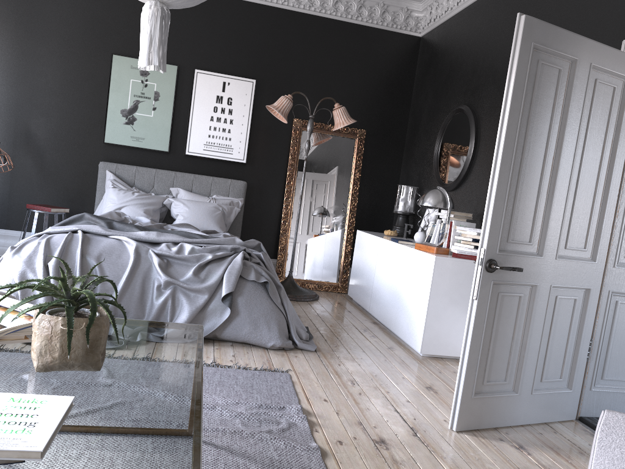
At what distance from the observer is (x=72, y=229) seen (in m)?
4.44

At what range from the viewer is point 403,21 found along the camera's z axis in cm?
711

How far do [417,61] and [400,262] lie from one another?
337cm

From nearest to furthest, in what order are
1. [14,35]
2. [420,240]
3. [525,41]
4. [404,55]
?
[525,41], [420,240], [14,35], [404,55]

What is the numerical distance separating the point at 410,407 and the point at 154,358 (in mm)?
1958

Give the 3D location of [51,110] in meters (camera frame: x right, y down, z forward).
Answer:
(-3.13, -1.61, 6.49)

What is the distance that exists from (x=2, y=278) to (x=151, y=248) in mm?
1083

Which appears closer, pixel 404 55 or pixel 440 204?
pixel 440 204

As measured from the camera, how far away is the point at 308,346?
4351 mm

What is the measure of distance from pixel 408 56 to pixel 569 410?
5.17m

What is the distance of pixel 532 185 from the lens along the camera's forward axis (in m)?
3.16

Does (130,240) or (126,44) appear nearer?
(130,240)

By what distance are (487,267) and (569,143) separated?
92cm

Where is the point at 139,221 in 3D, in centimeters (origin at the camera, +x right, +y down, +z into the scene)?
(-179, -24, 558)

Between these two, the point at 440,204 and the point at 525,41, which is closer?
the point at 525,41

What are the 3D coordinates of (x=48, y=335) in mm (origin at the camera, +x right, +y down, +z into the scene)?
(-839, 287, 1720)

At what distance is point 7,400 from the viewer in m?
1.41

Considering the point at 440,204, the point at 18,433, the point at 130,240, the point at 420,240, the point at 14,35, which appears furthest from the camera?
the point at 14,35

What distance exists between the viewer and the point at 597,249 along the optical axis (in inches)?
136

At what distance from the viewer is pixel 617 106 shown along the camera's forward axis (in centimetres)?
338

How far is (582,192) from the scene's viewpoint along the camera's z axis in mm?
3352

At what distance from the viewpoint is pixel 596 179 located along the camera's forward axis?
11.1 ft

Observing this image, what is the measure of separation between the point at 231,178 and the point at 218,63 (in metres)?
1.44
